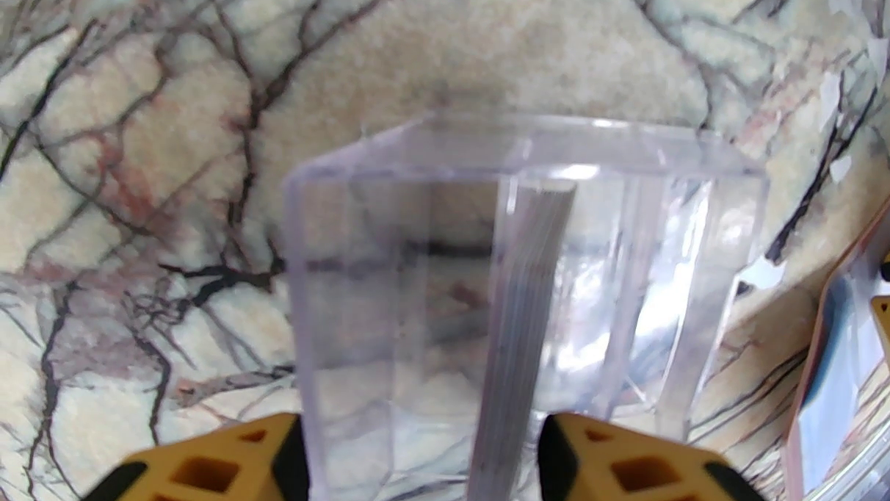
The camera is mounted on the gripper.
**Question:** Moving sideways at a steady speed, the holder at x=816, y=360 would exit the picture quickest by heading which way, left or right?
**Answer:** right

**Question:** Does the holder at x=816, y=360 appear somewhere other than left of the photo's centre?
**Answer:** yes

